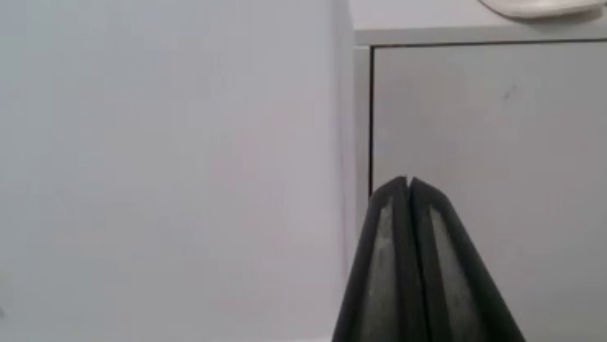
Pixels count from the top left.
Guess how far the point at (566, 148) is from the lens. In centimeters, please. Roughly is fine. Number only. 33
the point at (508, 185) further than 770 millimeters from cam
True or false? false
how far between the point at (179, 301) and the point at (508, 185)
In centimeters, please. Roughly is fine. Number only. 60
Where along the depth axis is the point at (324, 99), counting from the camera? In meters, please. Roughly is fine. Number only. 0.62
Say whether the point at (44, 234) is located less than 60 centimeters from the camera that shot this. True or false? false
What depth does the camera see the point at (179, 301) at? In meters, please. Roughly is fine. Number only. 0.82
